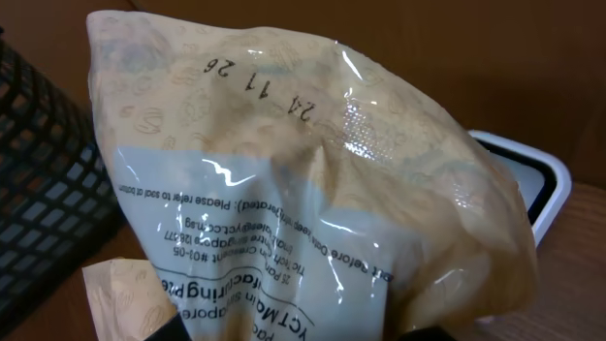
<question>Find which of the white scanner @ column 536, row 184 and the surface at column 109, row 40 lies farther from the camera.
A) the surface at column 109, row 40
B) the white scanner @ column 536, row 184</question>
<answer>B</answer>
<question>Find which of the surface at column 368, row 215 and the surface at column 578, row 182 lies farther from the camera.
A) the surface at column 368, row 215
B) the surface at column 578, row 182</question>
<answer>B</answer>
<question>Find which of the surface at column 432, row 51 and the surface at column 327, row 46 lies farther from the camera.
A) the surface at column 327, row 46
B) the surface at column 432, row 51</question>
<answer>B</answer>
